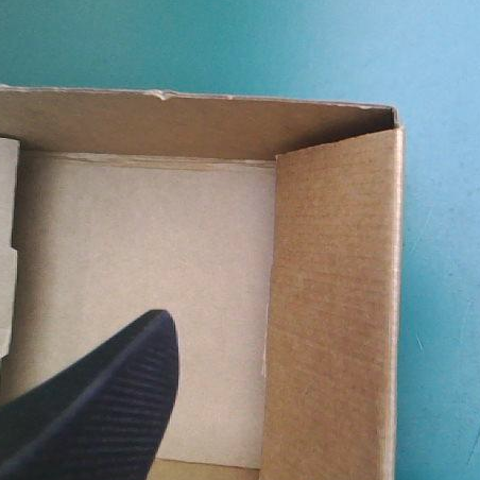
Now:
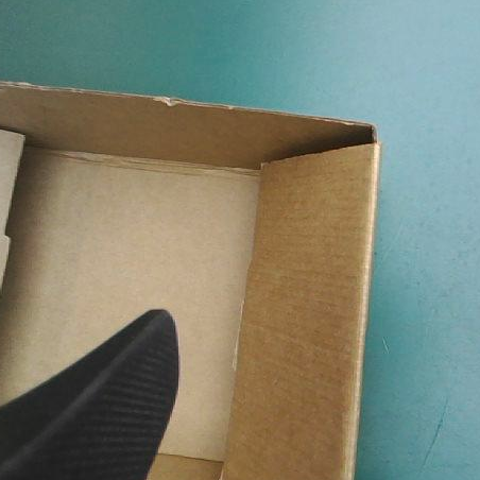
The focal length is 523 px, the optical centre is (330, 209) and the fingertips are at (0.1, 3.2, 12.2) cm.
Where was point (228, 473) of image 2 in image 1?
out of view
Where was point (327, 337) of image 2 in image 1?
[357, 346]
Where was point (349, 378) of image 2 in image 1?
[383, 391]
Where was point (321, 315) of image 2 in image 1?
[349, 322]
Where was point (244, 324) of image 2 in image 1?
[271, 329]
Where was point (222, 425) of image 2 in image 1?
[255, 432]
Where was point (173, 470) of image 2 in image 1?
[207, 479]
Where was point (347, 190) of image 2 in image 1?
[369, 184]
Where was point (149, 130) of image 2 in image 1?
[149, 127]
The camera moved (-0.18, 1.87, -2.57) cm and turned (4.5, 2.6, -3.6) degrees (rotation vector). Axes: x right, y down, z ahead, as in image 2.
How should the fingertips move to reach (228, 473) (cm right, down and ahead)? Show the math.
In image 1: out of view, so can't triangulate
Depth by eye: about 28.4 cm
Right of the camera: about -5.4 cm
Down from the camera: about 14.1 cm
From the fingertips = (right, down, depth) - fingertips = (-5.4, 14.1, 28.4) - (0.1, 3.2, 12.2) = (-5.5, 10.9, 16.2) cm
Would closing now pinch that exact spot? no
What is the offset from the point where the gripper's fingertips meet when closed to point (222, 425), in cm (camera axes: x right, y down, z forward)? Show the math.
In image 1: (255, 432)
Lens distortion: small
Without the rotation = (255, 432) rotated by (-4.5, -2.6, 3.6) degrees = (211, 478)
Shift in y = 478 - 425 = 53 px
Pixels from centre = 478 - 209 = 269 px
Depth = (focal length * move down - pixels from centre * move ahead) / shift = (523 * 1.87 - 269 * (-2.57)) / 53 = (978.01 - (-691.33)) / 53 = 1669.34 / 53 = 31.5 cm
Right of the camera: about -6.4 cm
Down from the camera: about 12.9 cm
From the fingertips = (right, down, depth) - fingertips = (-6.4, 12.9, 31.5) - (0.1, 3.2, 12.2) = (-6.5, 9.7, 19.3) cm
Would closing now pinch that exact spot? no
